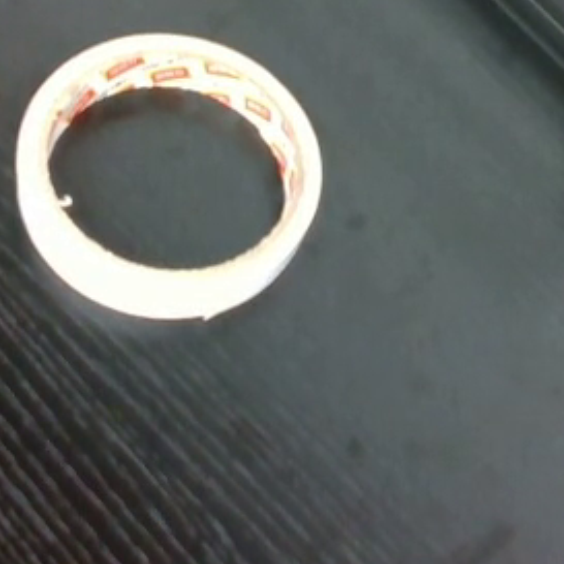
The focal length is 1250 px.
(1) Width of the tape roll please. (in mm) Number only.
Solution: 94
